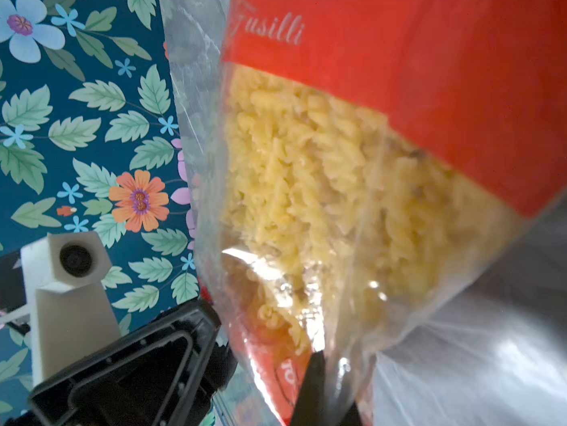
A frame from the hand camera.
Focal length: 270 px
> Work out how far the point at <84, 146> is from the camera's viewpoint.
Around 19.5 in.
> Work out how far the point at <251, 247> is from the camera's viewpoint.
Around 4.7 in.
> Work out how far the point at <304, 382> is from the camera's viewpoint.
Around 3.1 in.
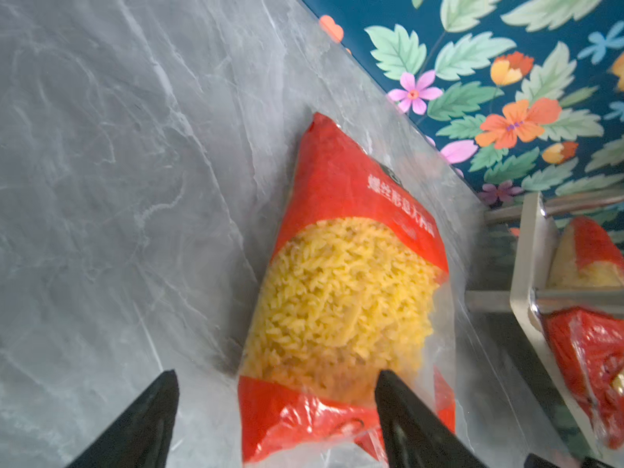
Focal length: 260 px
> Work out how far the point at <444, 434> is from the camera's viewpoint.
Around 2.7 in.
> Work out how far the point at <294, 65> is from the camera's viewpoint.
Around 9.5 in.
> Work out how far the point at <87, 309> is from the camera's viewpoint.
Around 4.5 in.
